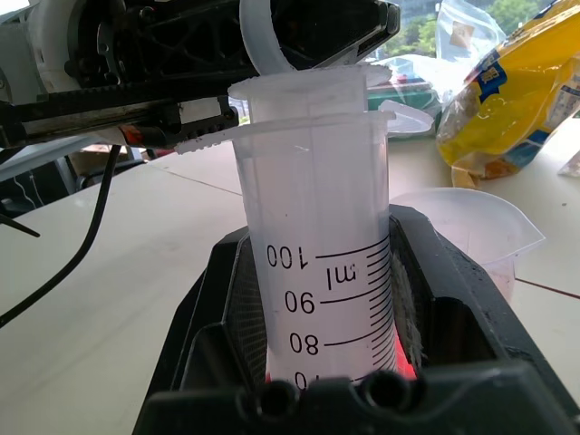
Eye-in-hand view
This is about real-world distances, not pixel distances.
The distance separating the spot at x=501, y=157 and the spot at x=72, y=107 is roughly 39cm.
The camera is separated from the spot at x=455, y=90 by 42cm.
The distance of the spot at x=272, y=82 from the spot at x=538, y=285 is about 25cm.
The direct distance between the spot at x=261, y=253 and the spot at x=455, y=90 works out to 42cm.
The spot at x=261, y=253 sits 8cm from the camera.
